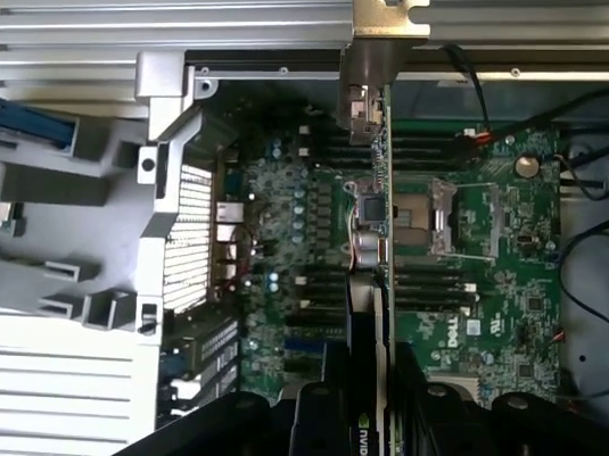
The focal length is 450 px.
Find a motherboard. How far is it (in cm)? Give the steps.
Pixel: (470, 220)
Edges: (242, 259), (554, 264)
Span in the image = sqrt((554 - 242)**2 + (264 - 259)**2) = 312 px
Real span ~ 28.0 cm
Depth = focal length * real span / span in the image = 450 * 28.0 / 312 = 40.4 cm
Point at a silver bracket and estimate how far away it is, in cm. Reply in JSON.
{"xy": [385, 32], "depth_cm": 11.9}
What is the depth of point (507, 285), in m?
0.395
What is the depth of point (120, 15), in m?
0.470
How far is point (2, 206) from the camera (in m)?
0.445
